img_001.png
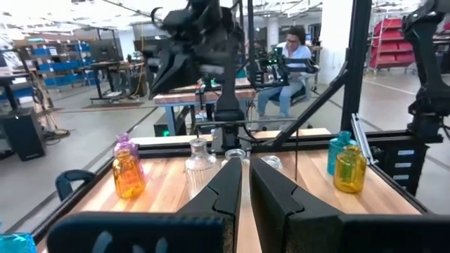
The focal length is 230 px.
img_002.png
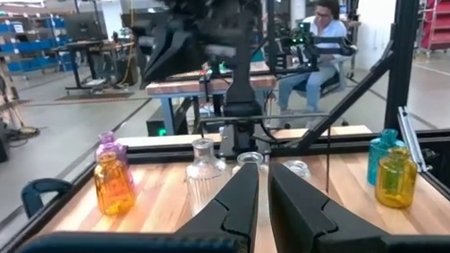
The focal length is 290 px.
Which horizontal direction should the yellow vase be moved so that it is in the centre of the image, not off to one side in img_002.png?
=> Left
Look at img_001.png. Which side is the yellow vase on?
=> Right
